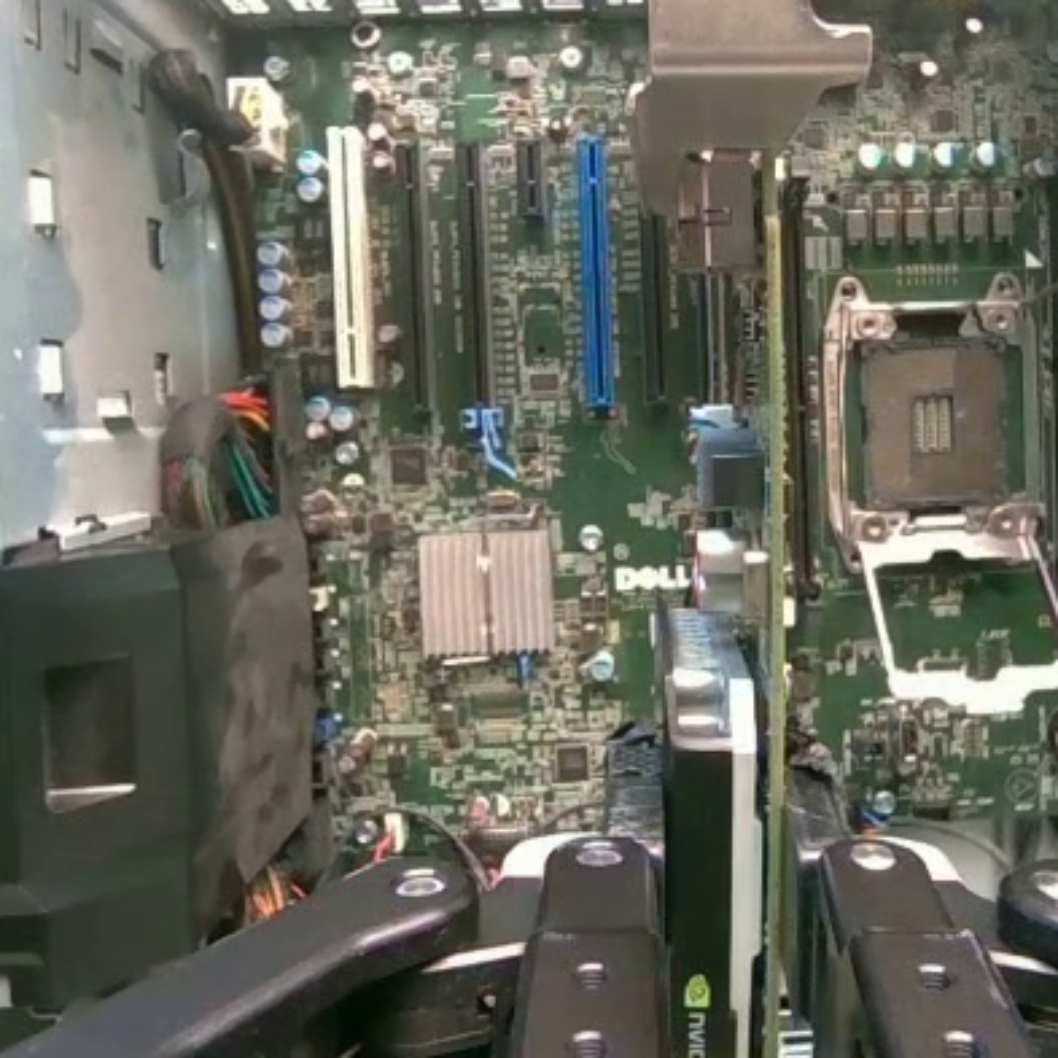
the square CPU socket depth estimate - 37 centimetres
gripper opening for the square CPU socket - 5 centimetres
